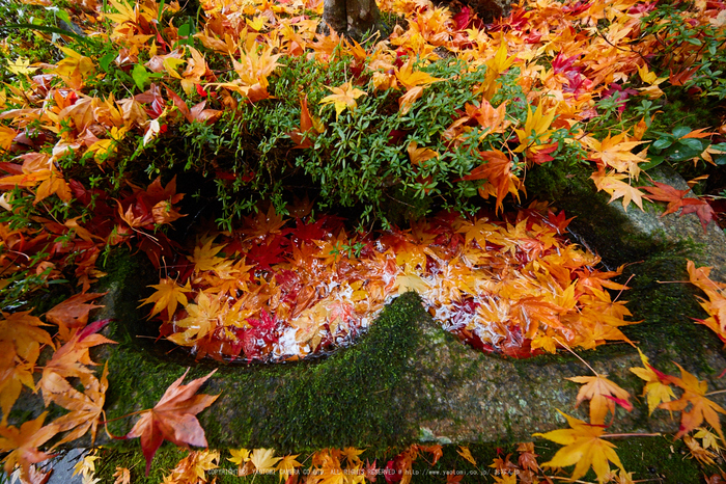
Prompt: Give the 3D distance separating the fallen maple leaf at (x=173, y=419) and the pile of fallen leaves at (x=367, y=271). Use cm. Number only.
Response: 22.8

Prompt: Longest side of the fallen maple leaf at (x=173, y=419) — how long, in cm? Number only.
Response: 9.0

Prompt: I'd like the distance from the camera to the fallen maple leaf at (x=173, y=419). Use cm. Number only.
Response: 26.8

